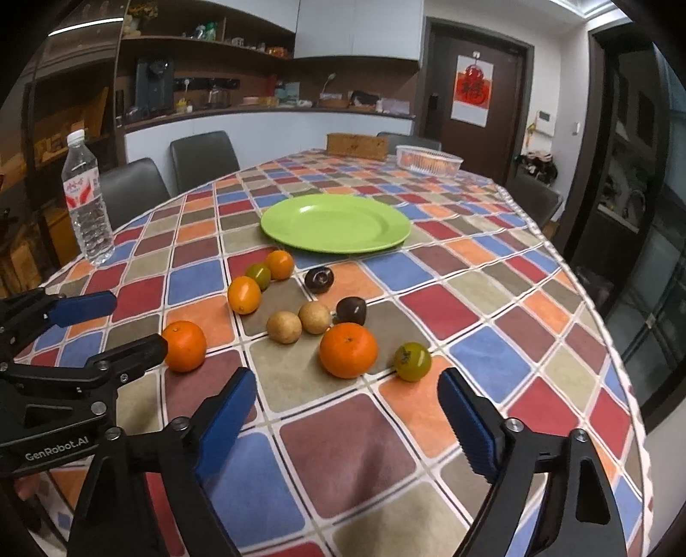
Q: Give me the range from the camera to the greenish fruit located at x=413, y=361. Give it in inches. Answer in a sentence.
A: The greenish fruit located at x=413, y=361 appears at a camera distance of 7.0in.
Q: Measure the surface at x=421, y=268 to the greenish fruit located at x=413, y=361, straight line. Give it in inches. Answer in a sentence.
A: As the crow flies, the surface at x=421, y=268 to the greenish fruit located at x=413, y=361 is 6.7in.
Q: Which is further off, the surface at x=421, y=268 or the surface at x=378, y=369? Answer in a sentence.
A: For the surface at x=421, y=268 versus the surface at x=378, y=369, the deeper object is the surface at x=421, y=268.
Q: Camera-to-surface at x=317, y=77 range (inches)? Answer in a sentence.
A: In this image, the depth of the surface at x=317, y=77 is roughly 69.6in.
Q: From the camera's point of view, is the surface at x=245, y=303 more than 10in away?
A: No.
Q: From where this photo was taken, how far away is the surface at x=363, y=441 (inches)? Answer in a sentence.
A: The distance from the camera to the surface at x=363, y=441 comes out to 5.9in.
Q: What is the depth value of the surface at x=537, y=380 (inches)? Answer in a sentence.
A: The surface at x=537, y=380 sits 7.4in from the camera.
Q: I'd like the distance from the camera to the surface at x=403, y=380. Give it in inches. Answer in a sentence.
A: Relative to the camera, the surface at x=403, y=380 sits at a depth of 7.5in.
